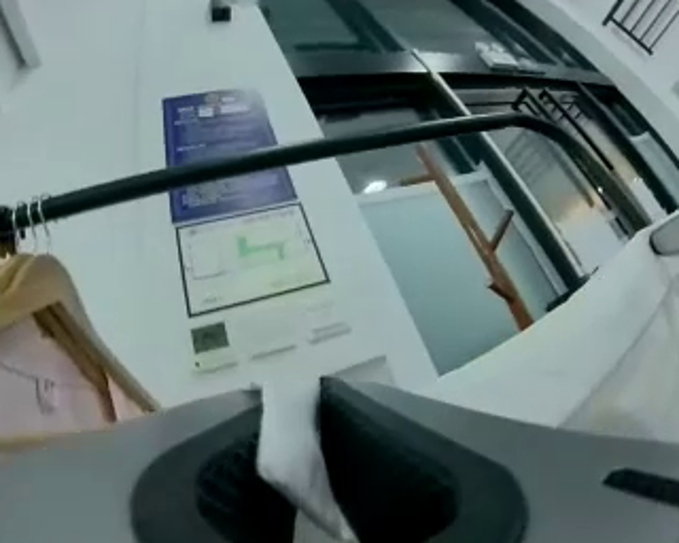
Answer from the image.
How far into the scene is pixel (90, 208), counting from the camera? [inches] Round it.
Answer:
10 in, roughly.
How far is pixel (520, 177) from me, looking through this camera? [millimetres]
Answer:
1533 mm from the camera.
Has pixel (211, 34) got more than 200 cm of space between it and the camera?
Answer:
No
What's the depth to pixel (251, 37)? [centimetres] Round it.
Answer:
About 101 cm from the camera.
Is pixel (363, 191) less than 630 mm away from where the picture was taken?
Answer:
No
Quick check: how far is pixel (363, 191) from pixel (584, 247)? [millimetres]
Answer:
Around 1154 mm, point to point.
